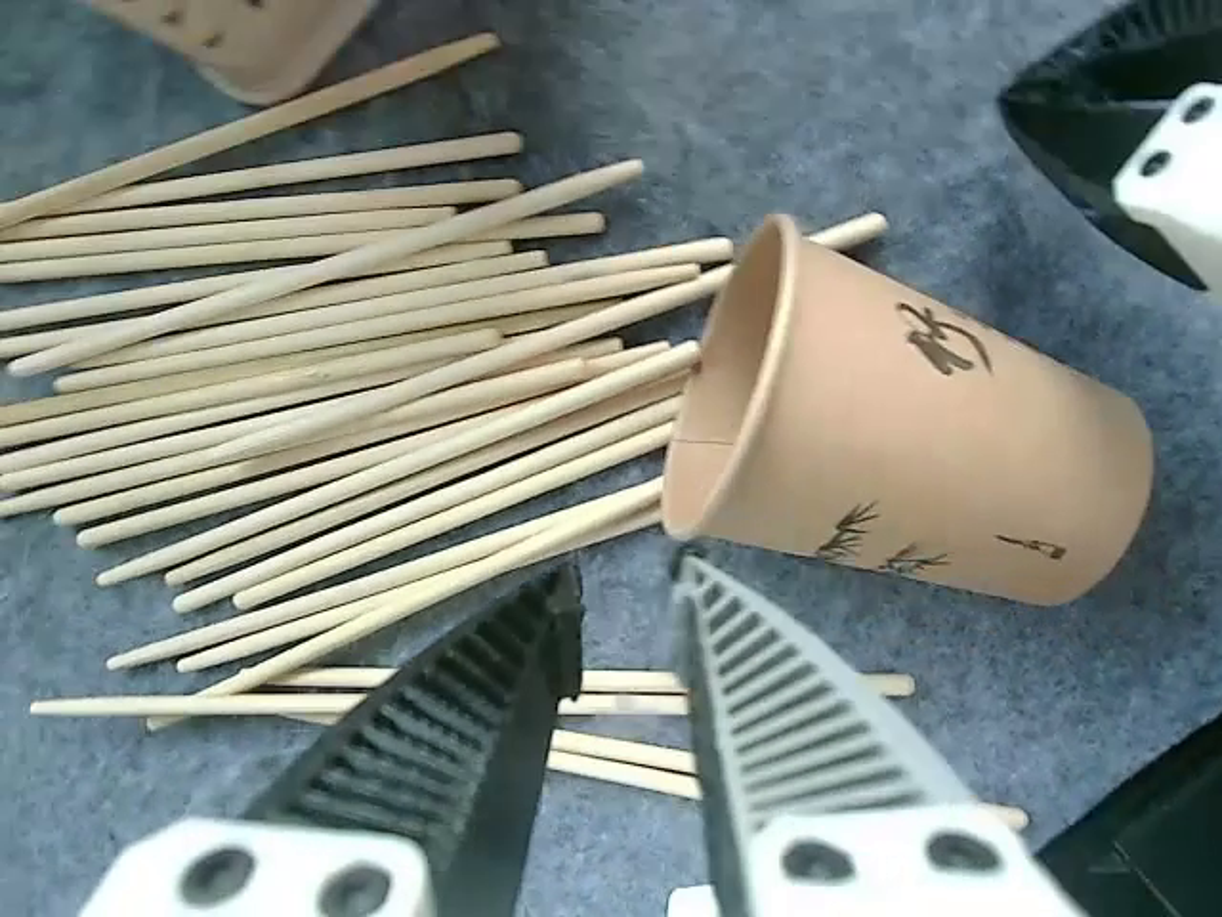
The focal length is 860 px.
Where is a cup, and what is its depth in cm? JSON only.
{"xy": [915, 438], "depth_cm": 16.8}
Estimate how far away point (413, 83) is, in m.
0.23
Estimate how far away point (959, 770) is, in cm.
23.9
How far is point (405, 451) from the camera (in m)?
0.24
